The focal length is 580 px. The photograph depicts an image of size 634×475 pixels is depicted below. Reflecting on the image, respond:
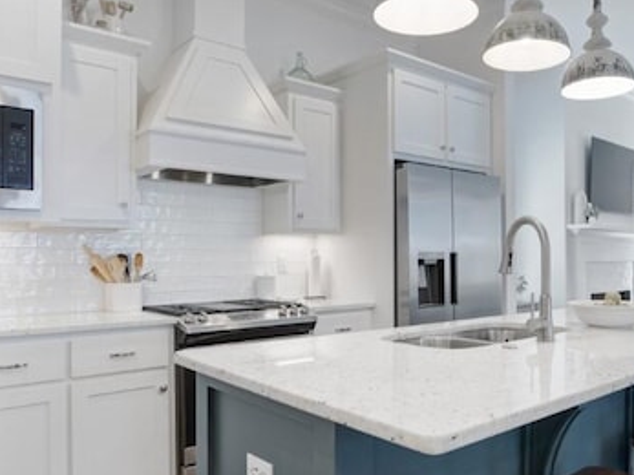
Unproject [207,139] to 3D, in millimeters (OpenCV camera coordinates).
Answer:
(-560, -512, 3166)

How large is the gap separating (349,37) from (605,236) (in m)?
3.56

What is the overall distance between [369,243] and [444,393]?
8.03 ft

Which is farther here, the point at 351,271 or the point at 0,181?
the point at 351,271

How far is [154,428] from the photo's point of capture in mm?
2810

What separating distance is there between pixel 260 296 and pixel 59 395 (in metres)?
1.41

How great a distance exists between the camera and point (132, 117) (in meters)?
3.16

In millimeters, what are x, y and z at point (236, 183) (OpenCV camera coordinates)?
(-475, -327, 3653)

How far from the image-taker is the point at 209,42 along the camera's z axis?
3.36 metres

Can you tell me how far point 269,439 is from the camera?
140 cm

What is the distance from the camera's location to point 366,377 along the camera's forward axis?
1391 millimetres

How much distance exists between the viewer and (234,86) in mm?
3340

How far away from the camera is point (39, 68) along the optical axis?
2.81 meters

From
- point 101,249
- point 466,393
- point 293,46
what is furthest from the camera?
point 293,46

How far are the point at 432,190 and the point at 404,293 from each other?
660 mm

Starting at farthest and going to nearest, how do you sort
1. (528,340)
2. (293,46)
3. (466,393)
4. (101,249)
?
(293,46) > (101,249) > (528,340) > (466,393)

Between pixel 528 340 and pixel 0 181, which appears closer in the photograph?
pixel 528 340

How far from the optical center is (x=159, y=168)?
121 inches

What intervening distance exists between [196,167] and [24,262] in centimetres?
97

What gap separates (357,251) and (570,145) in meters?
3.06

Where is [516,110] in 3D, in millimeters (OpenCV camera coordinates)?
(1558, -990, 4377)

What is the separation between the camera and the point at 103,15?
3.19m
